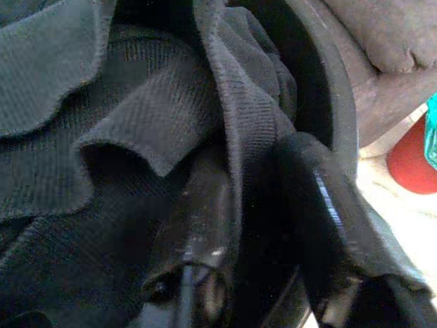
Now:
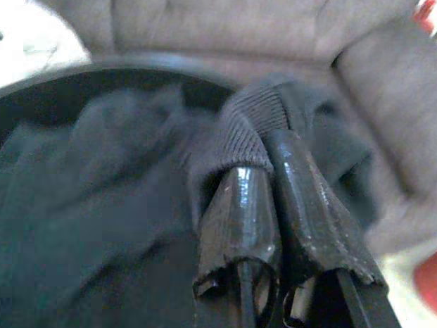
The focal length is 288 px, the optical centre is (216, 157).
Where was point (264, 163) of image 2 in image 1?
moved
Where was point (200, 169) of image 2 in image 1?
moved
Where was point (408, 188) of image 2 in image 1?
[376, 68]
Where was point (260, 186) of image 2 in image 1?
moved
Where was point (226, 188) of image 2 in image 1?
moved
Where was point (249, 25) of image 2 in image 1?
out of view
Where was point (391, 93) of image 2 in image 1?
out of view
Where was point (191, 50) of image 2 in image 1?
out of view
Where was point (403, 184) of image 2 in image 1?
[371, 65]
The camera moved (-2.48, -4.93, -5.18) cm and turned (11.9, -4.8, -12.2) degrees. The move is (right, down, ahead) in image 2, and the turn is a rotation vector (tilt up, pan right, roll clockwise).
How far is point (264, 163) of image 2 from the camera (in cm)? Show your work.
Same point in image 1: it moved, so can't triangulate
Estimated depth ≈ 7.1 cm
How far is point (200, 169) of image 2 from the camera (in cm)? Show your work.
Same point in image 1: it moved, so can't triangulate
Estimated depth ≈ 7.6 cm
